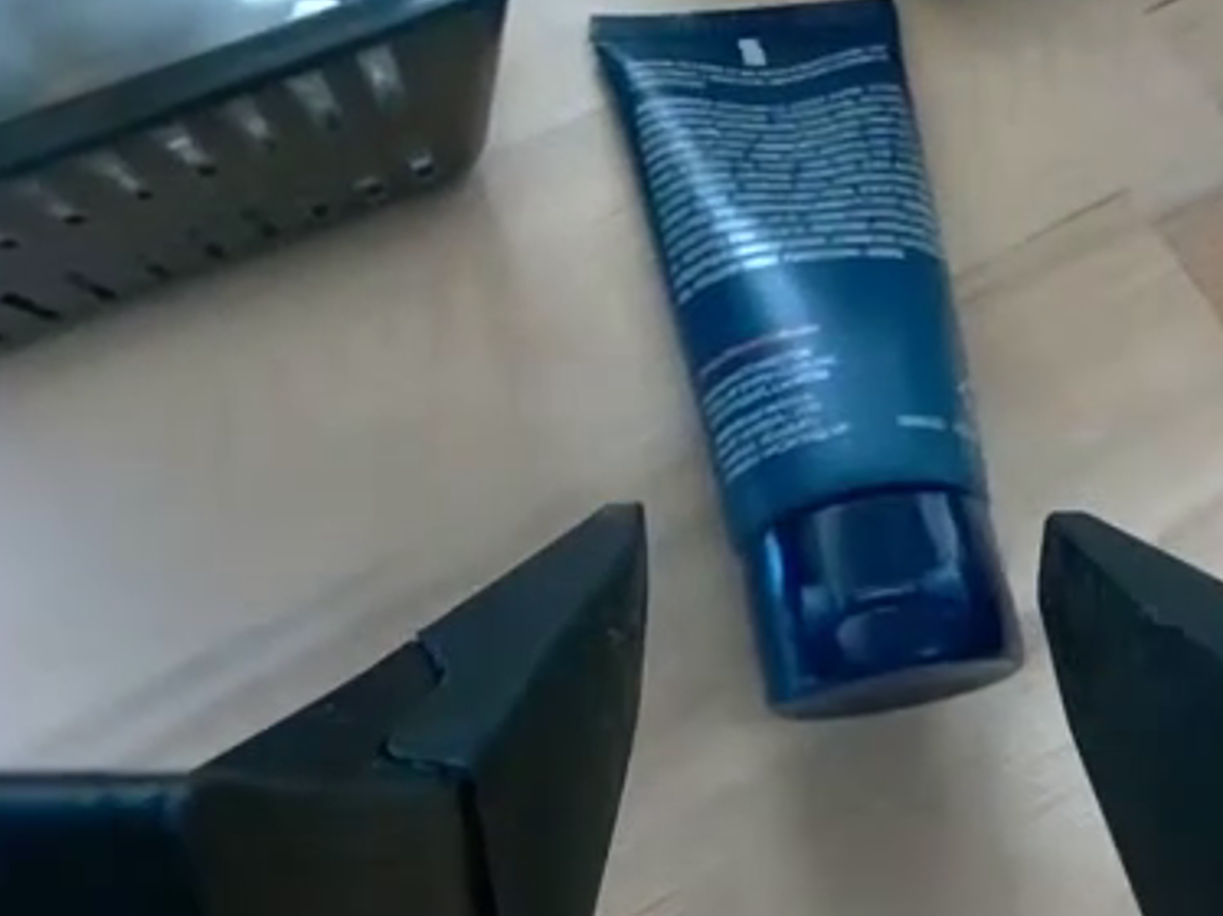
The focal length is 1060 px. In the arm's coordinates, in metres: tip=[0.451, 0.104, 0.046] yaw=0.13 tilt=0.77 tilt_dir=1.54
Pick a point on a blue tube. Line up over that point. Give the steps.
Blue tube: at (763, 103)
Going straight down, the gripper lands at: (840, 575)
Error right in the image ≈ -0.006 m
Error up in the image ≈ 0.069 m
Image right, in the arm's axes = (cos(yaw), sin(yaw)) = (cos(0.13), sin(0.13)) = (0.992, 0.130)
Image up, in the arm's axes = (-sin(yaw), cos(yaw)) = (-0.130, 0.992)
Move = error right × image right + error up × image up = -0.006 × (0.992, 0.130) + 0.069 × (-0.130, 0.992) = (-0.015, 0.068) m
New position = tip + move = (0.451, 0.104) + (-0.015, 0.068) = (0.436, 0.172) m
Length of the move = √((-0.015)² + 0.068²) = 0.070 m
Already lined up (within 0.02 m)? 0.070 ≥ 0.02, so no
